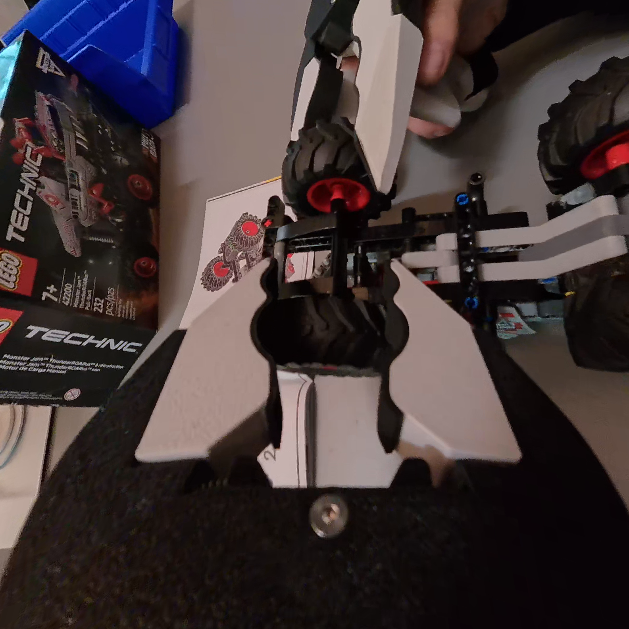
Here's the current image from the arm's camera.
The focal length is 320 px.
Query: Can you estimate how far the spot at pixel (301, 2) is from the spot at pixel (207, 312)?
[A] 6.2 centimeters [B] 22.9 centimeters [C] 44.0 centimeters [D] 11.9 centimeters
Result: C
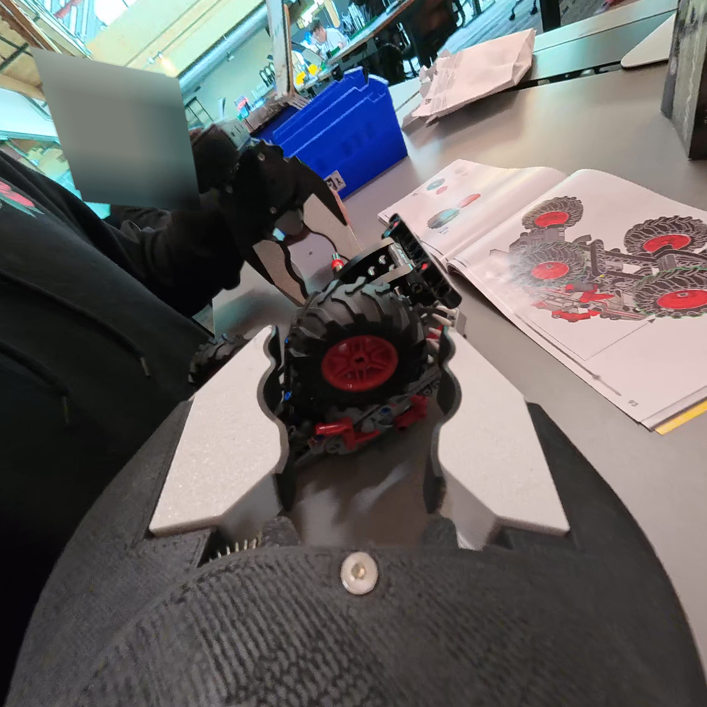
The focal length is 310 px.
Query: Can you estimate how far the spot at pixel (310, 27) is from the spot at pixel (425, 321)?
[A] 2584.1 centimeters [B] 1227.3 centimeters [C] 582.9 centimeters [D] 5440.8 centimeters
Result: C
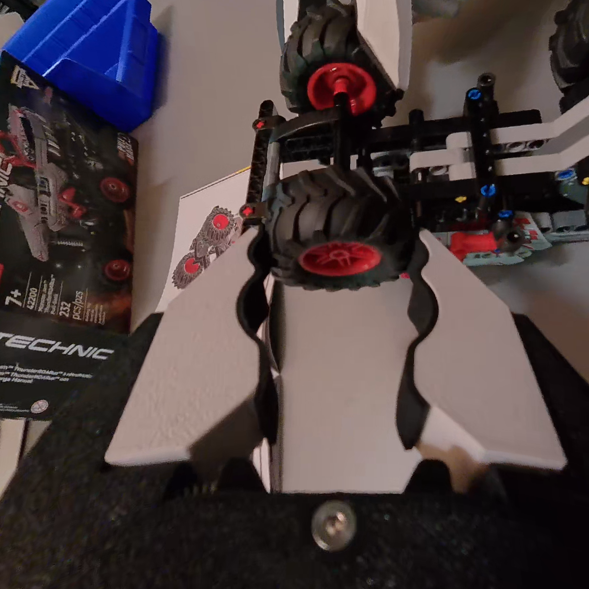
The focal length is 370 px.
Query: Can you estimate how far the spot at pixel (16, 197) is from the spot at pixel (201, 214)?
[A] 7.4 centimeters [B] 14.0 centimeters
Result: B
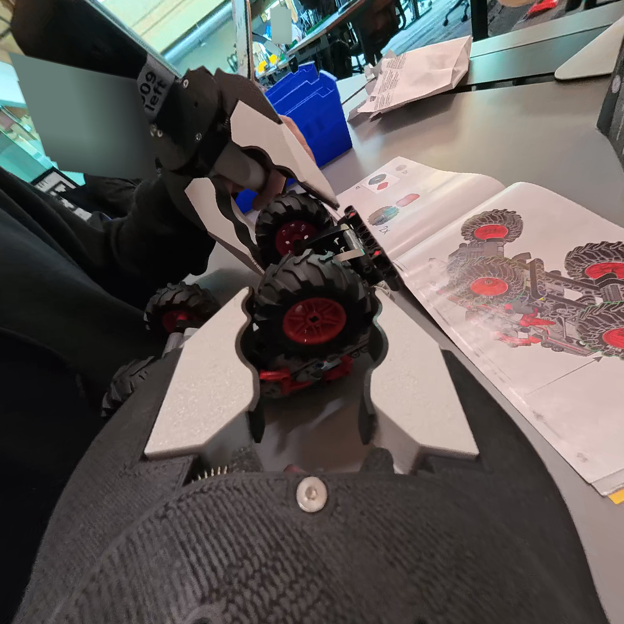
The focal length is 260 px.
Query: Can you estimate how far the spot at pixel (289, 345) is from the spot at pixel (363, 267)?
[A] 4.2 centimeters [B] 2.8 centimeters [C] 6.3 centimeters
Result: C
